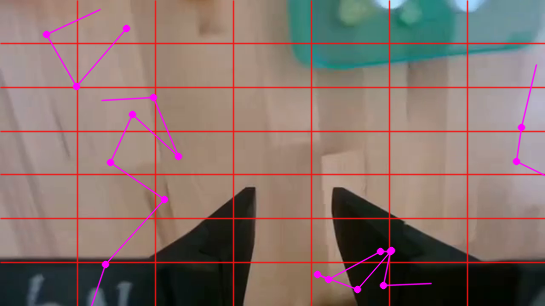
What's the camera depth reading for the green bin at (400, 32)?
Approximately 25 cm.

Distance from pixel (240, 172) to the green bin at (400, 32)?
Looks like 19 cm.

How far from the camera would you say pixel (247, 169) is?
It's about 24 cm away.

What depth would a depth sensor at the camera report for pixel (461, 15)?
Roughly 26 cm from the viewpoint.

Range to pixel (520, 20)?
About 27 cm.

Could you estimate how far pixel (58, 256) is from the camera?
I'd estimate 22 cm.

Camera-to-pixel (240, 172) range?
Pixel (240, 172) sits about 24 cm away.

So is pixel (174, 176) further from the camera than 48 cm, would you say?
Nope.

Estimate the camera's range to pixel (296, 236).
Close to 27 cm.

